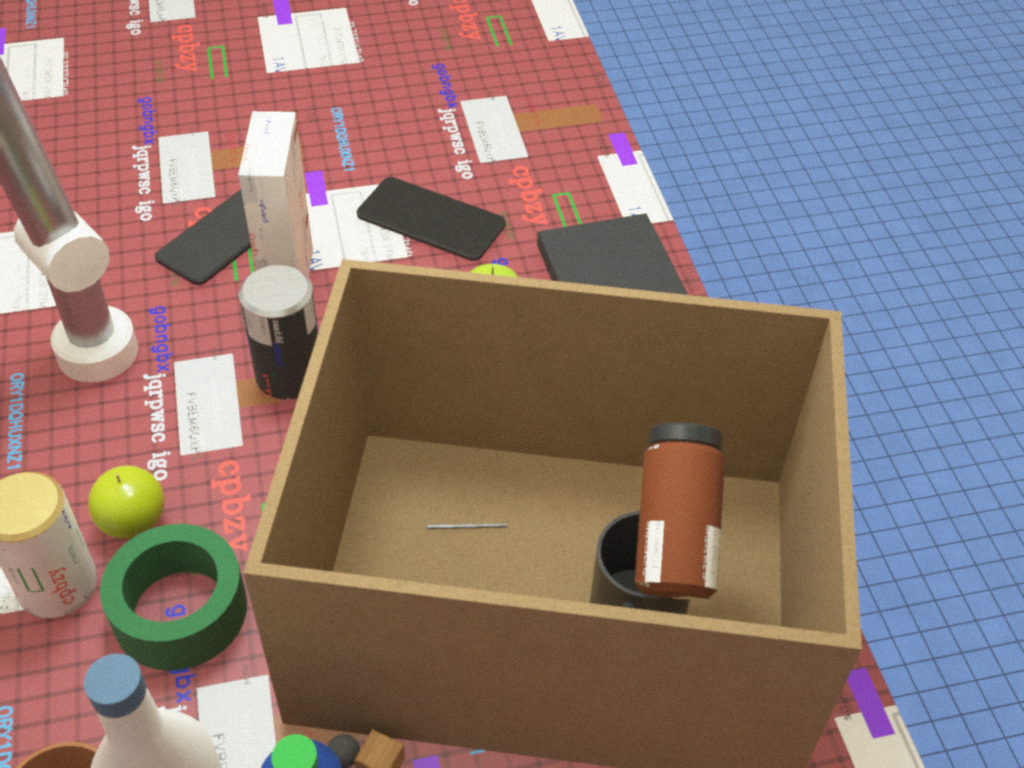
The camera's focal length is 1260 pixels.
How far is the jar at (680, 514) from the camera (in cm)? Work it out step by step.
Actual size ≈ 12.9 cm
Edge pixels: (675, 597), (687, 423)
Size in pixels = sqrt((687 - 675)^2 + (597 - 423)^2) = 174 px
Depth = focal length * actual size / size in pixels = 1260 * 12.9 / 174 = 93.4 cm
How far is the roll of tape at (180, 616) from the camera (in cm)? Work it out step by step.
Actual size ≈ 12.0 cm
Edge pixels: (151, 529), (197, 665)
Size in pixels = sqrt((197 - 151)^2 + (665 - 529)^2) = 144 px
Depth = focal length * actual size / size in pixels = 1260 * 12.0 / 144 = 105.0 cm
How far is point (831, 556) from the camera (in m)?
0.875
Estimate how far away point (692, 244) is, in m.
2.396
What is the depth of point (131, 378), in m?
1.216
